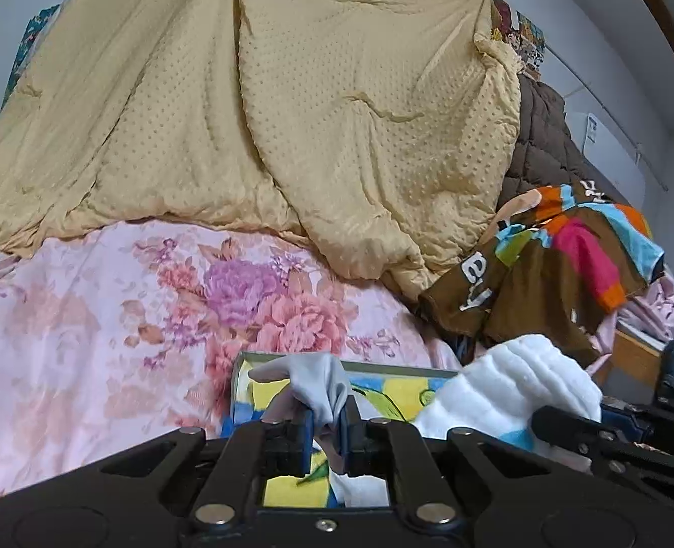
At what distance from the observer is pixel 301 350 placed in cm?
52.1

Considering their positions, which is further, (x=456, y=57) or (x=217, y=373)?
(x=456, y=57)

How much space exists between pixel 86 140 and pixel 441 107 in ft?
2.603

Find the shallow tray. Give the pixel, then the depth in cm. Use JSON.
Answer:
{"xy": [393, 368], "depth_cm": 51.8}

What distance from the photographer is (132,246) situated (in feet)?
1.643

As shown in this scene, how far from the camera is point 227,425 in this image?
311mm

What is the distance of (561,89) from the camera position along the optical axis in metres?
1.422

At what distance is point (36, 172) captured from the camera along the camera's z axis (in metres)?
0.529

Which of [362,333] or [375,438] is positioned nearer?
[375,438]

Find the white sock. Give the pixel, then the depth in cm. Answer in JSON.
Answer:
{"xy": [514, 386], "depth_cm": 18.8}

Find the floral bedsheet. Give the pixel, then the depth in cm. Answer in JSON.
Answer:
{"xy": [70, 320], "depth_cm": 32.6}

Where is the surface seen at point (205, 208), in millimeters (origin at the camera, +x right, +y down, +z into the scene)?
(-213, -111, 587)

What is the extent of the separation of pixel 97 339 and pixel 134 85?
56.3 cm

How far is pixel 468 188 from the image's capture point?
745 millimetres

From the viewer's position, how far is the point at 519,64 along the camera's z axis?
2.589 ft

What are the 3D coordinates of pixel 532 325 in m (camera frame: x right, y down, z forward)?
(0.312, 0.076, 0.541)

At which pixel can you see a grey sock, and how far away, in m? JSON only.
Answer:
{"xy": [317, 383], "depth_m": 0.133}

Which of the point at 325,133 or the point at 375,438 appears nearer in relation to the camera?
the point at 375,438

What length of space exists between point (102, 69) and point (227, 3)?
0.352 meters

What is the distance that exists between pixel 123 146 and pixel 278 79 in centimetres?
40.4

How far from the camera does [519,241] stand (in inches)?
26.12

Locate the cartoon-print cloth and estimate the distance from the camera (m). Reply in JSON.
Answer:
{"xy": [393, 399], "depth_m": 0.484}
